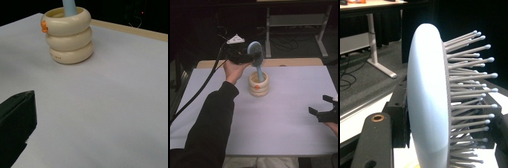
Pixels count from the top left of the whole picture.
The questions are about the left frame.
Estimate the camera's range to the holder at pixel 67,34. In centimetres, please.
29.5
I want to know how far pixel 148,154 is from the camera. In centimetres, please.
17.6
the depth at pixel 24,20 (centimetres)?
62.6
